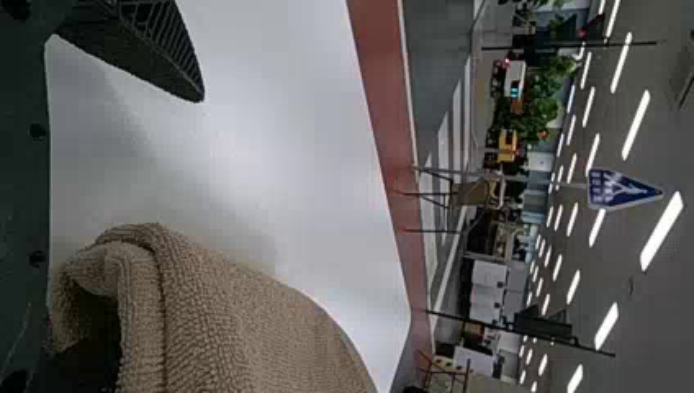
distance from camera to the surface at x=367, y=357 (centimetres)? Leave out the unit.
56

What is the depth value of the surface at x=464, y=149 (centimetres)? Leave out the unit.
583

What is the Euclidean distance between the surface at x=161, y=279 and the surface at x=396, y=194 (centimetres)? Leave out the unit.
313

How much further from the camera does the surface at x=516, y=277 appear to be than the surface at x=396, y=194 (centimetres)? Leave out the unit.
534

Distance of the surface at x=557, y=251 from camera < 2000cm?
yes

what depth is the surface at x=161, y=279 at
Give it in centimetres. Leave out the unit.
15

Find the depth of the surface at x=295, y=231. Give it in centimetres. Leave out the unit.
32

